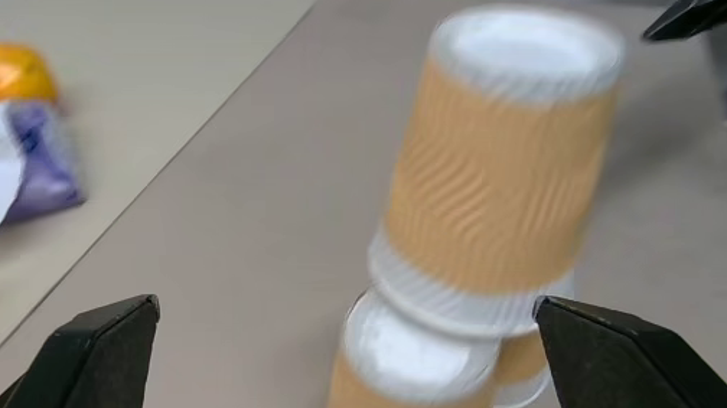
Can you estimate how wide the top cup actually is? 5.6 centimetres
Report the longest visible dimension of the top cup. 9.8 centimetres
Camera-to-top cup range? 15.0 centimetres
